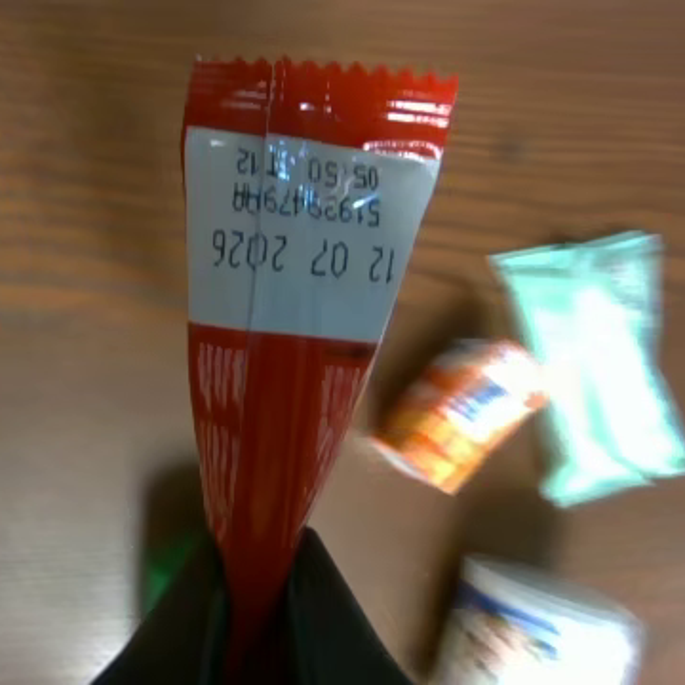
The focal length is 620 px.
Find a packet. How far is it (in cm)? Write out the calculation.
Pixel: (314, 139)
Endpoints: (227, 583), (327, 65)
Span in the image = √((327 - 227)² + (583 - 65)²) = 528 px
Physical span ≈ 6.5 cm
Depth = focal length × physical span / span in the image = 620 × 6.5 / 528 = 7.6 cm
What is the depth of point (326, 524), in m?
0.314
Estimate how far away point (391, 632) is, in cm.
32.2
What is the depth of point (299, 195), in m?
0.074
